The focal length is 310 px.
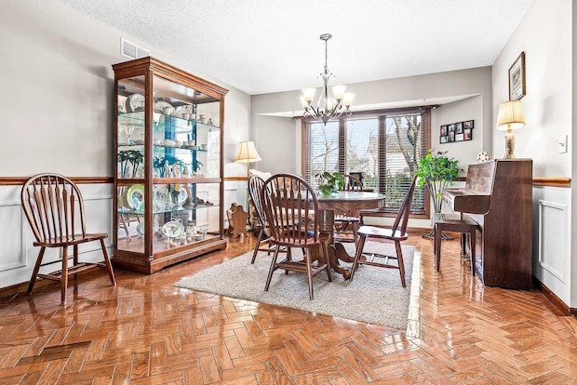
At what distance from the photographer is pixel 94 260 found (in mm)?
3155

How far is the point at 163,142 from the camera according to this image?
329cm

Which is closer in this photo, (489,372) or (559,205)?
(489,372)

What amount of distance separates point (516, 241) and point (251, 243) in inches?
121

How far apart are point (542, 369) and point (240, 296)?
1.83 metres

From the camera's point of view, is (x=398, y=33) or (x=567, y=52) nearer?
(x=567, y=52)

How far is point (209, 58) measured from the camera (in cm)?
419

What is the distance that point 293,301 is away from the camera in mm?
2263

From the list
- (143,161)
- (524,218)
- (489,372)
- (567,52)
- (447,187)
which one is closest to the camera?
(489,372)

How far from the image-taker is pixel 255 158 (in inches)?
209

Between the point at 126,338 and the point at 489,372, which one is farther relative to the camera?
the point at 126,338

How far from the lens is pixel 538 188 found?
2596 millimetres

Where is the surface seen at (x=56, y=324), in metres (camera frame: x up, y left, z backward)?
(-0.82, 1.45, -1.93)

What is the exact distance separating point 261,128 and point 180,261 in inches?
133

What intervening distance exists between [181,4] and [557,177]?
3435 mm

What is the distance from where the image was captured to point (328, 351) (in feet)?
5.27

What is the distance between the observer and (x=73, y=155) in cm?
296

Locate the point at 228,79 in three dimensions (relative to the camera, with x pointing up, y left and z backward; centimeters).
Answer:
(186, 99, -509)

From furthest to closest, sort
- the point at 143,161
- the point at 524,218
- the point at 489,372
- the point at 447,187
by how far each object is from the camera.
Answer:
the point at 447,187, the point at 143,161, the point at 524,218, the point at 489,372

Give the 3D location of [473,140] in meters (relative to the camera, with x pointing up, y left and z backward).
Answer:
(0.78, -2.79, -4.63)

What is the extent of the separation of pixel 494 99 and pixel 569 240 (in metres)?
2.90

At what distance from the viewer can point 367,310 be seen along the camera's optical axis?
2.10 m

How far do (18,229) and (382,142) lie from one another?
5.12 meters
